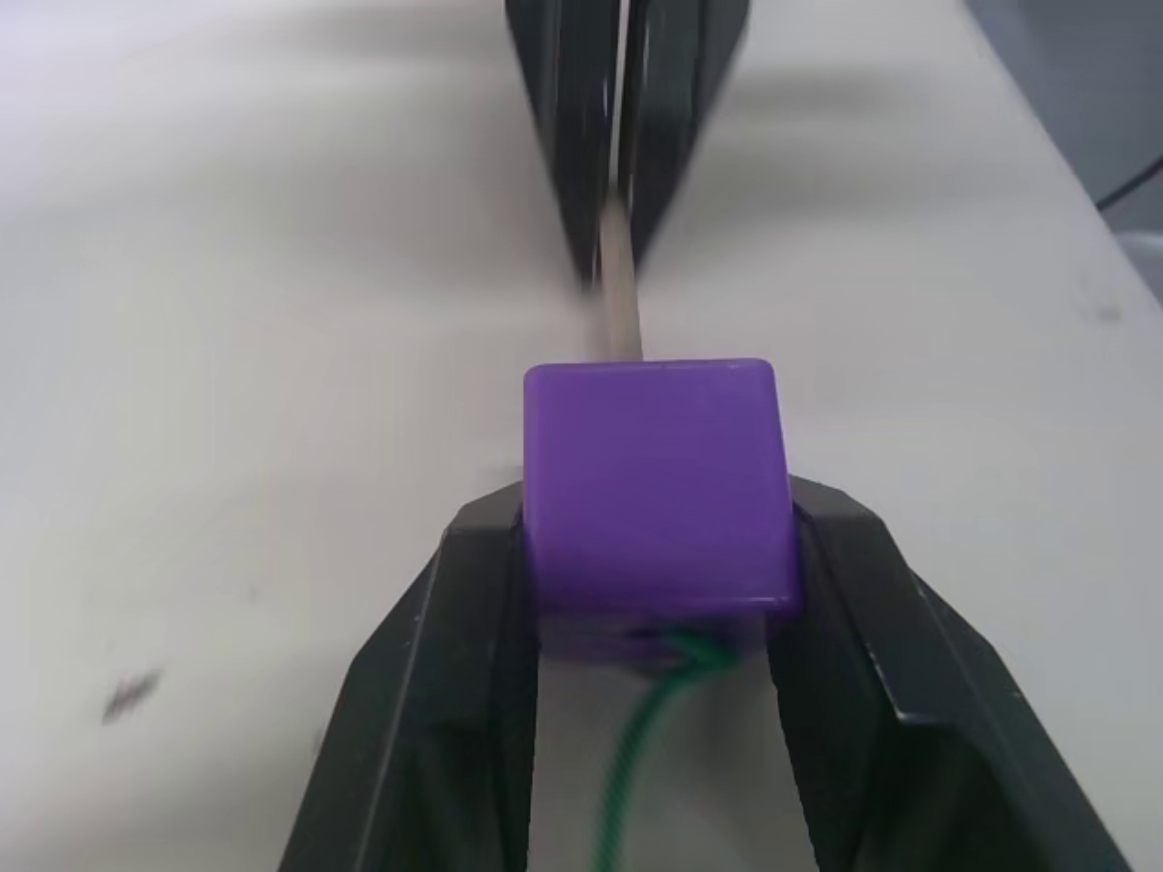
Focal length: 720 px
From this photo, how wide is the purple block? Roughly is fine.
0.03 m
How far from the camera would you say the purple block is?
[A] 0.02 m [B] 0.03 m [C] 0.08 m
[C]
